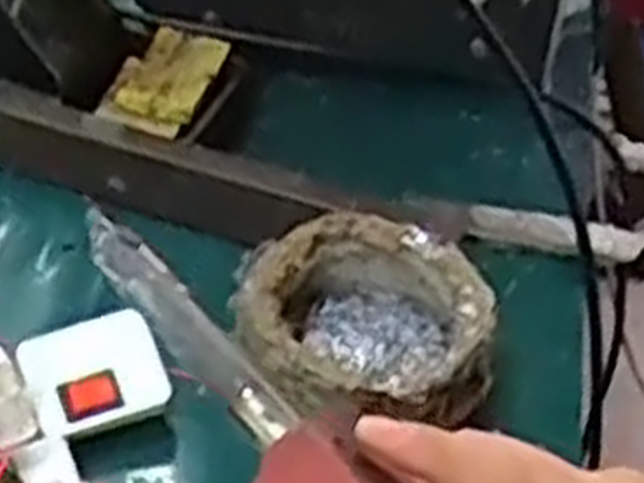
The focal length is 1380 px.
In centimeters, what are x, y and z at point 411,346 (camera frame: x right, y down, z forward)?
(3.2, 3.8, 50.0)

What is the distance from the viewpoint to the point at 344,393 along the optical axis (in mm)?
455

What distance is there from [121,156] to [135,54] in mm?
74

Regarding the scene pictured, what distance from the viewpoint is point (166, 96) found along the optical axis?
1.903 ft

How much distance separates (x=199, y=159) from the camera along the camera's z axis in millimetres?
538

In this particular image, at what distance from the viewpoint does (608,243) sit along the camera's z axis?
1.827 ft

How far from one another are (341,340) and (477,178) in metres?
0.137

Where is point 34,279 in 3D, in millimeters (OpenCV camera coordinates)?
(-113, 15, 535)

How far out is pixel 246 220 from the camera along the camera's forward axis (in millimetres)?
540

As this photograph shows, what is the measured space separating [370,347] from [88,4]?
0.198 m

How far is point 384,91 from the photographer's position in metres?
0.620

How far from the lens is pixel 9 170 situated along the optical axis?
566 millimetres

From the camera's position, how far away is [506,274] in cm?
54.4

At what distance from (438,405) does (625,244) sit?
0.129m

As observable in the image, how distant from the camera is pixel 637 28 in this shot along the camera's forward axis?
47.96 inches

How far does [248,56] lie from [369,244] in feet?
0.433

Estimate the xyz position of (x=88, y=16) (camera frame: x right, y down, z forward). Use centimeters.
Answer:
(-9.8, -9.4, 57.7)

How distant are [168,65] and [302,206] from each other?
10.5 cm
